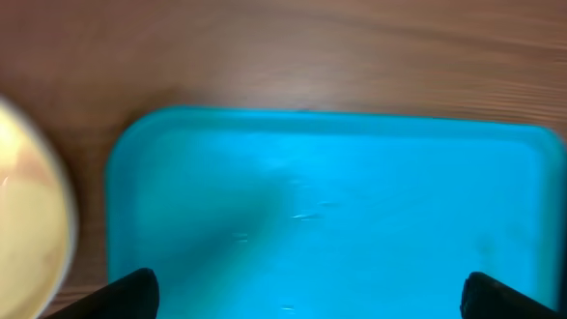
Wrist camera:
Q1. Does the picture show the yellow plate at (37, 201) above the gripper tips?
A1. Yes.

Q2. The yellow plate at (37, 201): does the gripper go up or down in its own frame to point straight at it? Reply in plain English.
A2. To aim directly at the yellow plate at (37, 201), the end effector must shift, in its own frame, down.

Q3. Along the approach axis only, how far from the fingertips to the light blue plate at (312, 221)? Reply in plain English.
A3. Along the gripper's pointing direction, the light blue plate at (312, 221) lies ahead of the fingertips by 14.2 cm.

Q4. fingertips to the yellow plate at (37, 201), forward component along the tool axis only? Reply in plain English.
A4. In the pointing direction, the distance still to close between the jaws and the yellow plate at (37, 201) is 9.5 cm.

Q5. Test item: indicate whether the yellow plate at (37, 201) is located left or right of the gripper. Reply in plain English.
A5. Aligning the TCP with the yellow plate at (37, 201) requires a shift to the left.

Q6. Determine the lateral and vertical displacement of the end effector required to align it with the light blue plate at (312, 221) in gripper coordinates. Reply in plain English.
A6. To center the light blue plate at (312, 221) on the tool axis, the gripper moves 0.1 cm right and 7.5 cm down.

